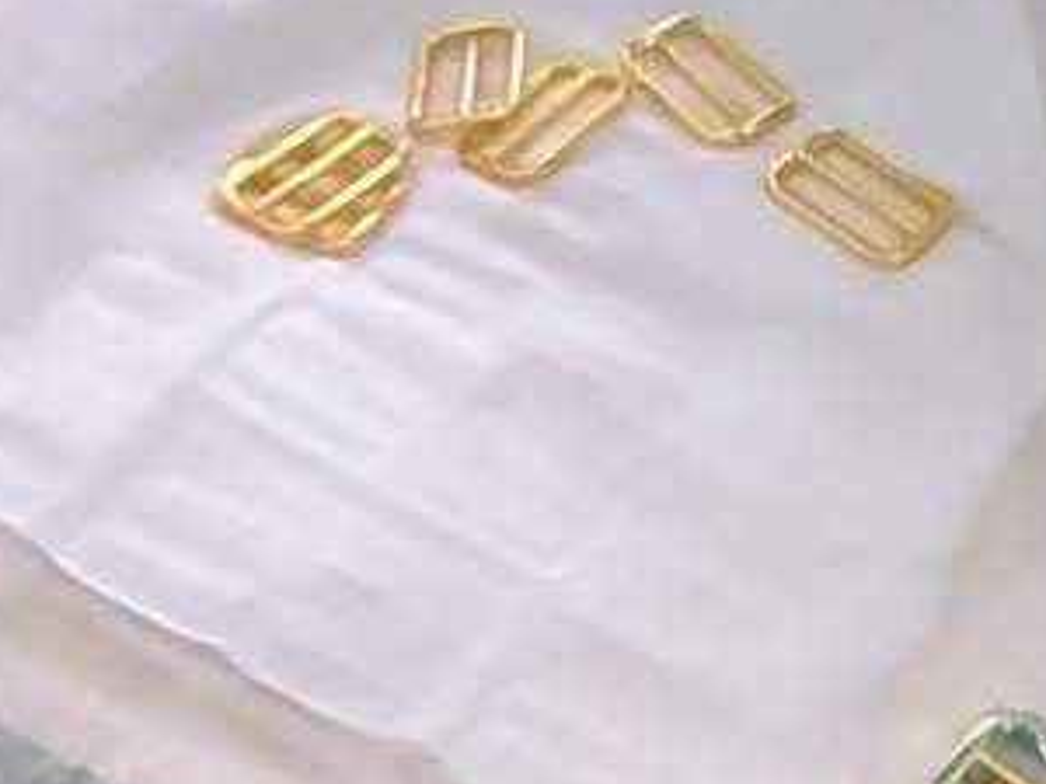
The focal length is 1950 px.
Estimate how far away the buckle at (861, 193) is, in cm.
49.4
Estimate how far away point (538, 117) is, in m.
0.51
